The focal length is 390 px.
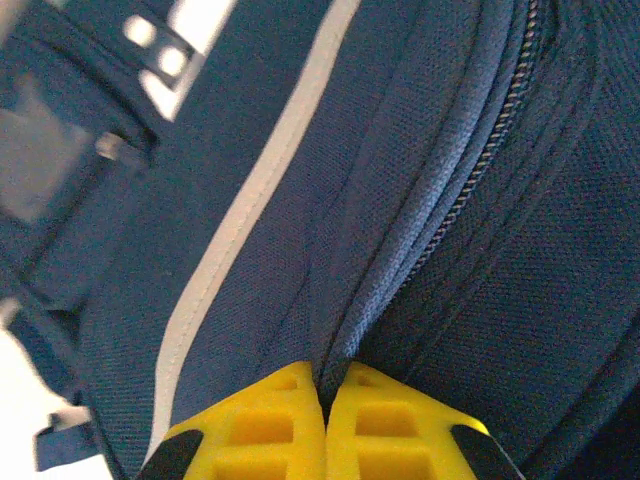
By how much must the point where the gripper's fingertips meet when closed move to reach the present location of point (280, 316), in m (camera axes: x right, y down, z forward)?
(-0.013, -0.013, 0.016)

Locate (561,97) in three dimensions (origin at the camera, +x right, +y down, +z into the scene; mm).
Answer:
(50, -30, 81)

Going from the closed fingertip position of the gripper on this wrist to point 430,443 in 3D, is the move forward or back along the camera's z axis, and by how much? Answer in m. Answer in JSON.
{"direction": "back", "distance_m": 0.034}

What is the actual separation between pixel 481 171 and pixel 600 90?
0.095 ft

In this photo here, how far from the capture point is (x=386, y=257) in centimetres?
7.9

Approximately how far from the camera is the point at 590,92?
8.1 centimetres

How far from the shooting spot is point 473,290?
8.5 cm

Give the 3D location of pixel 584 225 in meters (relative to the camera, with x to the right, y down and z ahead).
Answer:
(0.056, -0.003, 0.083)

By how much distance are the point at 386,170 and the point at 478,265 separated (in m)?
0.029

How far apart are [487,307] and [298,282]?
4.8 cm

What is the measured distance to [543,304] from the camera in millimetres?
82

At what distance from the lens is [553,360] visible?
0.079m

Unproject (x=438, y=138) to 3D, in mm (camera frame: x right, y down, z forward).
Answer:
(23, -20, 78)

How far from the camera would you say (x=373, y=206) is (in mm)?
83

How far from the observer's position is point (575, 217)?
83mm

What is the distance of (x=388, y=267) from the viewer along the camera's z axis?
7.9 centimetres

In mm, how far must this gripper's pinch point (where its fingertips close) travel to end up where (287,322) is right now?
21

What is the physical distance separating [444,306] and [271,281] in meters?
0.050

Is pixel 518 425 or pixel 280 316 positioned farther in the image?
pixel 280 316

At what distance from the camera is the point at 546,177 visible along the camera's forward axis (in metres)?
0.083

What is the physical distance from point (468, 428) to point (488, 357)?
23 millimetres

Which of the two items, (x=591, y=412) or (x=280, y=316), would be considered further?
(x=280, y=316)

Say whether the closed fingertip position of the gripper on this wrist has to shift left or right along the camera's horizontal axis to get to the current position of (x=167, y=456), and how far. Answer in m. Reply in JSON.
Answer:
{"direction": "left", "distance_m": 0.024}

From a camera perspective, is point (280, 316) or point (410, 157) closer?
point (410, 157)
